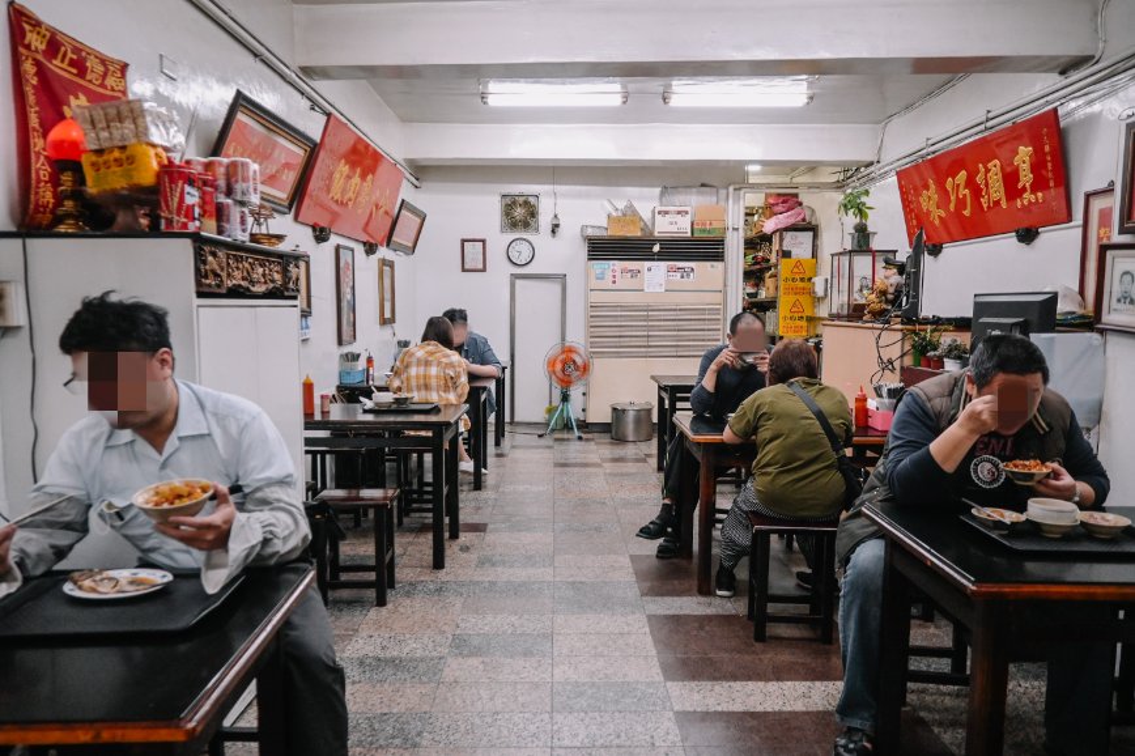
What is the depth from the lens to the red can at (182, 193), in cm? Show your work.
Opposite edges: (180, 164), (179, 231)
Real size across the line of sight ~ 22.9 cm
Size in the image = sqrt((180 - 179)**2 + (231 - 164)**2) = 67 px
Focal length ~ 710 px
Distance from the camera = focal length * real size / size in the image = 710 * 22.9 / 67 = 242.7 cm
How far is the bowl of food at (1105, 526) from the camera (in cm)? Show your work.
Opposite edges: (1079, 522), (1131, 526)
Real size across the line of sight ~ 14.1 cm
Size in the image = sqrt((1131 - 1079)**2 + (526 - 522)**2) = 52 px
Distance from the camera = focal length * real size / size in the image = 710 * 14.1 / 52 = 192.5 cm
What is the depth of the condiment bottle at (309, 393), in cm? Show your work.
Opposite edges: (308, 374), (309, 416)
Real size across the line of sight ~ 26.2 cm
Size in the image = sqrt((309 - 308)**2 + (416 - 374)**2) = 42 px
Distance from the camera = focal length * real size / size in the image = 710 * 26.2 / 42 = 442.9 cm
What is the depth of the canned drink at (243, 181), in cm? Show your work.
Opposite edges: (243, 158), (243, 204)
Real size across the line of sight ~ 18.1 cm
Size in the image = 204 - 158 = 46 px
Distance from the camera = focal length * real size / size in the image = 710 * 18.1 / 46 = 279.4 cm
